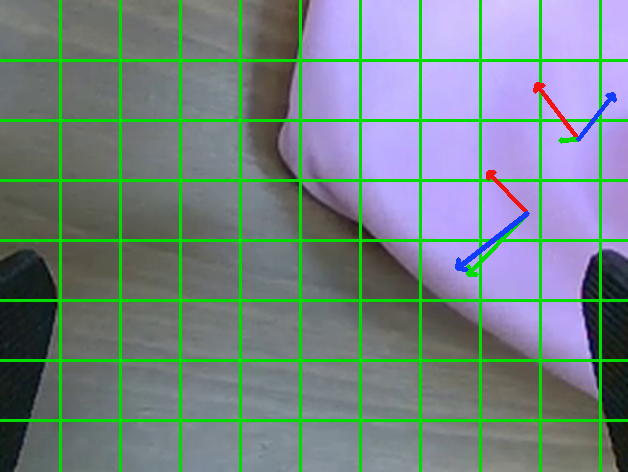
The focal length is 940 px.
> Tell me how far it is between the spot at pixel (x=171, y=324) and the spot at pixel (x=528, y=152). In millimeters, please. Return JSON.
{"result_mm": 94}
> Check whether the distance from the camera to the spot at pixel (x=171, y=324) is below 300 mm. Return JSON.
{"result": true}
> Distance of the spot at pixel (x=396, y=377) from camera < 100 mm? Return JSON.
{"result": false}
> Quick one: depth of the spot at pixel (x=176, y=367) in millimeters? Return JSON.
{"result_mm": 215}
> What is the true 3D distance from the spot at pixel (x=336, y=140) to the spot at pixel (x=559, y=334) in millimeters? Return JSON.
{"result_mm": 68}
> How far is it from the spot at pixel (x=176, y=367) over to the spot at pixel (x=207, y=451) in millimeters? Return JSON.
{"result_mm": 22}
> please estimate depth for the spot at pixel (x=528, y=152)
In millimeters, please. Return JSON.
{"result_mm": 225}
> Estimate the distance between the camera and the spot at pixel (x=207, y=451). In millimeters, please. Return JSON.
{"result_mm": 221}
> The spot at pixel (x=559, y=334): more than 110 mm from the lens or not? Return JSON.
{"result": true}
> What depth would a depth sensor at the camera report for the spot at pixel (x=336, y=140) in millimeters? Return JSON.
{"result_mm": 210}
